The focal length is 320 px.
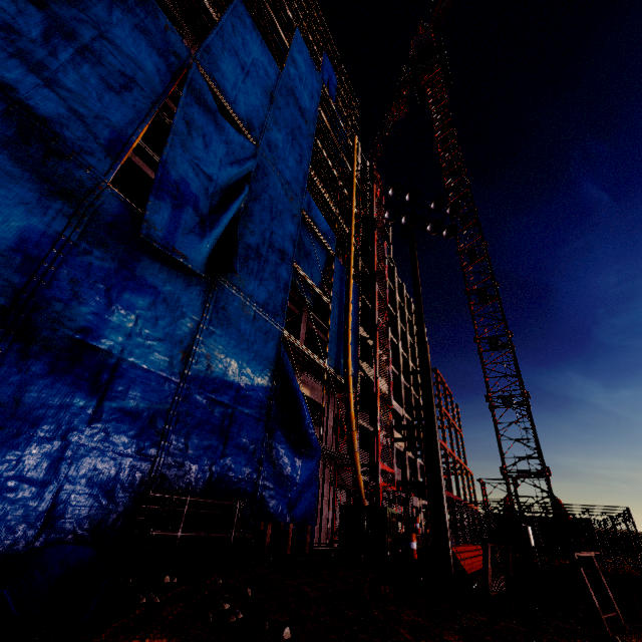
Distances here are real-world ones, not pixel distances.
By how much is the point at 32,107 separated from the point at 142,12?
6.51m

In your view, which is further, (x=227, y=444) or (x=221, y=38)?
(x=221, y=38)

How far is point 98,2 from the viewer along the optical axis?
363 inches

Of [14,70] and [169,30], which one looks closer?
[14,70]

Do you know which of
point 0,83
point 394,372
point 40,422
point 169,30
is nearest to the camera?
point 40,422

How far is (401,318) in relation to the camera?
157ft

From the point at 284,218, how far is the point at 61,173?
9.85 metres

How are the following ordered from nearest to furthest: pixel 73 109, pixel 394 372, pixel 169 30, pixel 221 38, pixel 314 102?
pixel 73 109, pixel 169 30, pixel 221 38, pixel 314 102, pixel 394 372

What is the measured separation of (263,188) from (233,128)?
2.61 meters

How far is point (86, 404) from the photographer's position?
689cm

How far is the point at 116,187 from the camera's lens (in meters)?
12.6

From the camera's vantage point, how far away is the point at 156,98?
10406mm

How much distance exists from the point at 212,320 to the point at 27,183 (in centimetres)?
542

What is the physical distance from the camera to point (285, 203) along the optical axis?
1659 centimetres

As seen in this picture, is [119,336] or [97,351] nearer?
[97,351]

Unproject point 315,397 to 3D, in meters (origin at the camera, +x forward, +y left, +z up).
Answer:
(18.95, 0.33, -4.53)

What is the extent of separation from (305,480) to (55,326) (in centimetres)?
1029

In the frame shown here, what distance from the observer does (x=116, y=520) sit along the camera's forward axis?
694 centimetres

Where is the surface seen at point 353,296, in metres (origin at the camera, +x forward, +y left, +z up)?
(22.62, -2.30, 1.73)

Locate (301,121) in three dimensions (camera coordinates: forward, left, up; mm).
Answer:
(20766, 1265, 12881)

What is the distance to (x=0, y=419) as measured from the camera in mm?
5680

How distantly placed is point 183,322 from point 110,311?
2042 mm

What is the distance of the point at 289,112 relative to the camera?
63.5ft
